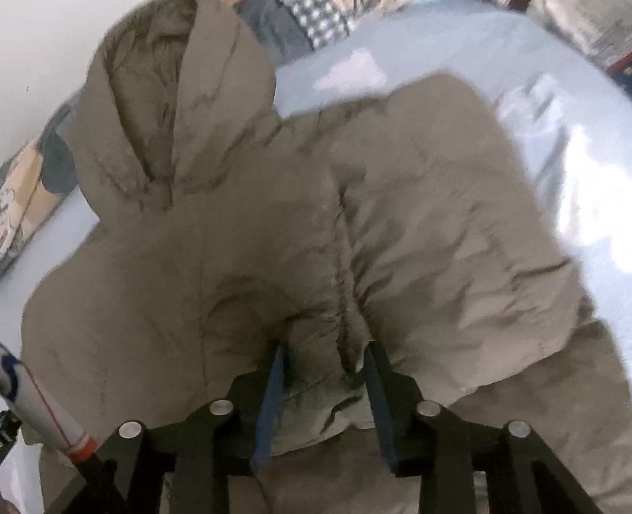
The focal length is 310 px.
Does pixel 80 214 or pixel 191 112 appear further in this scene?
pixel 80 214

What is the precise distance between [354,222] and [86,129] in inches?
12.51

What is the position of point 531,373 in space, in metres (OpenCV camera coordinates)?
(0.099, 0.053, 0.108)

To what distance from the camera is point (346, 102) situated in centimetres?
24.7

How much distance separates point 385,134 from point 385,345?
0.12 m

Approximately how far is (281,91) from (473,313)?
1.147ft

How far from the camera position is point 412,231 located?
5.43 inches

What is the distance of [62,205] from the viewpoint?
18.52 inches

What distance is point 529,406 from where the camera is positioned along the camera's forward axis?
3.99 inches

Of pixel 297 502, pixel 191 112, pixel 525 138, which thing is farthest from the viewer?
pixel 191 112

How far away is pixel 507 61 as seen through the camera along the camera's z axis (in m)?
0.25

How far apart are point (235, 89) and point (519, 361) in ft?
0.97

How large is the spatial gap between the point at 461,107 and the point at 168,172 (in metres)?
0.29

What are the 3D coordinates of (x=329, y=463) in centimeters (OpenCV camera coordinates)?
(0.6, 9.7, 12.2)

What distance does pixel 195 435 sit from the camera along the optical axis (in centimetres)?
6.2

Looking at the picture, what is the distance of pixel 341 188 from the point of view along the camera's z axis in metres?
0.16

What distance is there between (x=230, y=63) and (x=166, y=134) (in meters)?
0.14

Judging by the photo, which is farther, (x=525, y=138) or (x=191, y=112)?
(x=191, y=112)

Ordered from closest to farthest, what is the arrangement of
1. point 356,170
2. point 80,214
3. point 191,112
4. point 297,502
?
point 297,502
point 356,170
point 191,112
point 80,214

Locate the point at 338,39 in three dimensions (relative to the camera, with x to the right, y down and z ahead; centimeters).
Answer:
(3.1, -31.9, 36.9)

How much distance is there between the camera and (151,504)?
0.05 meters

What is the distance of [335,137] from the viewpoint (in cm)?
18.0

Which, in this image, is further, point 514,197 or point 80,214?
point 80,214
